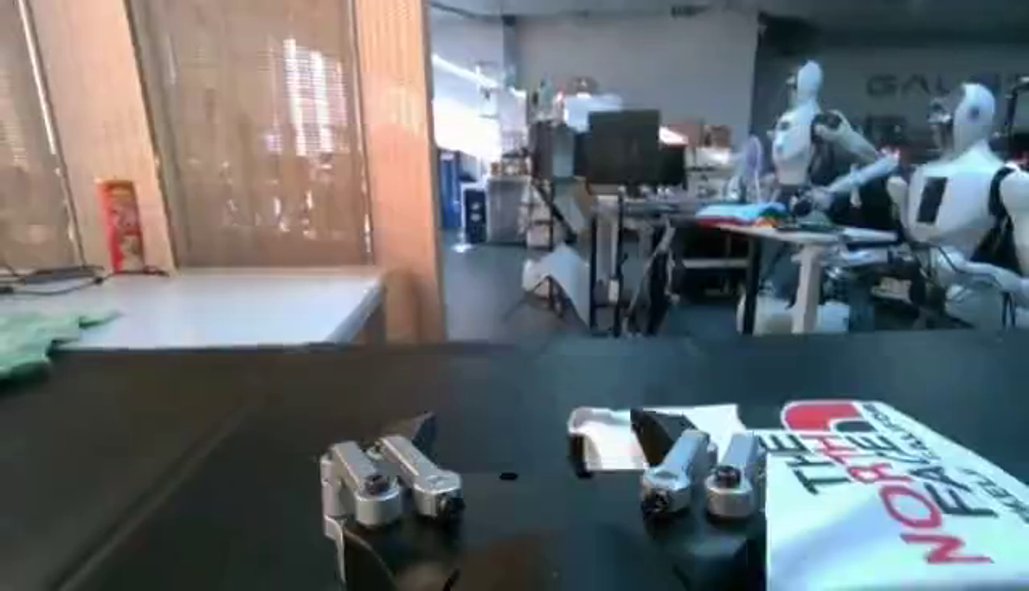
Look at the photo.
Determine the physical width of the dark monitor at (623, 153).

31.8 centimeters

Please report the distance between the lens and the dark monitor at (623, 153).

239.7 centimeters

